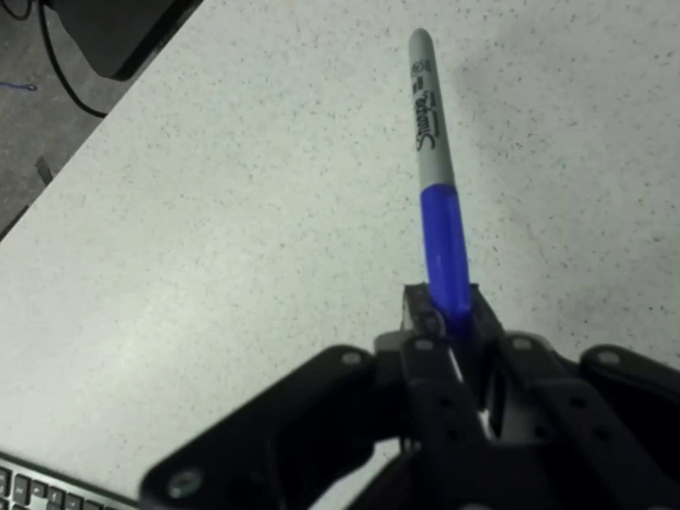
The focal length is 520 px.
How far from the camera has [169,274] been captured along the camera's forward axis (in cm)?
33.2

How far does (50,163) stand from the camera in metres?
1.782

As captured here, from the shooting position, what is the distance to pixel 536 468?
0.293 feet

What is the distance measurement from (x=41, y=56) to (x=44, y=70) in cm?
4.9

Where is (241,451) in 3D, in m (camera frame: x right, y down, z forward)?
(-0.017, 0.035, 0.092)

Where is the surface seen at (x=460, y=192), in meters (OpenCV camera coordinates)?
(0.059, -0.030, 0.252)

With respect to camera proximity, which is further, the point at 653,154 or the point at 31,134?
the point at 31,134

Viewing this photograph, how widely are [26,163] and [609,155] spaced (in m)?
2.032

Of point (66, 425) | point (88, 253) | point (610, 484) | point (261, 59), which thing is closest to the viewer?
point (610, 484)

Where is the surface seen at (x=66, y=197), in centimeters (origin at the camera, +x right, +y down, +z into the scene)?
(-19.0, -4.0, 36.4)

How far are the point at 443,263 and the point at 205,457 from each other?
0.089 meters

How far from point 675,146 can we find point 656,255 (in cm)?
4.6

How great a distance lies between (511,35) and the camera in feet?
0.772

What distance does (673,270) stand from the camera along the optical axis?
8.59 inches

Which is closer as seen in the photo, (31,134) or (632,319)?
(632,319)

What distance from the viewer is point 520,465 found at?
89mm

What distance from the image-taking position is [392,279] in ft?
0.888

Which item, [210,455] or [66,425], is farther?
[66,425]

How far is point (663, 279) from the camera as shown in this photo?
220 mm

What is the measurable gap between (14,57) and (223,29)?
1.924m

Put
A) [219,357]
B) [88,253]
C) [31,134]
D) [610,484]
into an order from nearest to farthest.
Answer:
[610,484] → [219,357] → [88,253] → [31,134]

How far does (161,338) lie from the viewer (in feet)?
1.116

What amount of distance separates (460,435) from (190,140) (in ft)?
0.888
